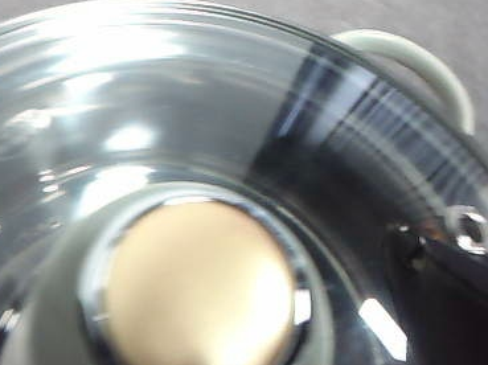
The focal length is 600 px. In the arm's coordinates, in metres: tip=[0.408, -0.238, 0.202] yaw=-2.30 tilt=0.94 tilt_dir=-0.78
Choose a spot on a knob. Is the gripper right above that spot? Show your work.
Knob: at (199, 299)
Going straight down, the gripper lands at: (181, 242)
Gap right in the image ≈ 0.003 m
Gap up in the image ≈ -0.014 m
Image right, in the arm's axes = (cos(yaw), sin(yaw)) = (cos(-2.30), sin(-2.30)) = (-0.666, -0.746)
Image up, in the arm's axes = (-sin(yaw), cos(yaw)) = (0.746, -0.666)
Move = gap right × image right + gap up × image up = 0.003 × (-0.666, -0.746) + (-0.014) × (0.746, -0.666) = (-0.012, 0.007) m
New position = tip + move = (0.408, -0.238) + (-0.012, 0.007) = (0.396, -0.231) m
Distance to move = √((-0.012)² + 0.007²) = 0.014 m
Lined up (within 0.02 m)? 0.014 < 0.02, so yes
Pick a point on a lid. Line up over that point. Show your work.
Lid: at (81, 95)
Going straight down, the gripper lands at: (181, 242)
Gap right in the image ≈ -0.033 m
Gap up in the image ≈ 0.080 m
Image right, in the arm's axes = (cos(yaw), sin(yaw)) = (cos(-2.30), sin(-2.30)) = (-0.666, -0.746)
Image up, in the arm's axes = (-sin(yaw), cos(yaw)) = (0.746, -0.666)
Move = gap right × image right + gap up × image up = -0.033 × (-0.666, -0.746) + 0.080 × (0.746, -0.666) = (0.082, -0.029) m
New position = tip + move = (0.408, -0.238) + (0.082, -0.029) = (0.490, -0.267) m
Distance to move = √(0.082² + (-0.029)²) = 0.087 m
Lined up already (within 0.02 m)? 0.087 ≥ 0.02, so no
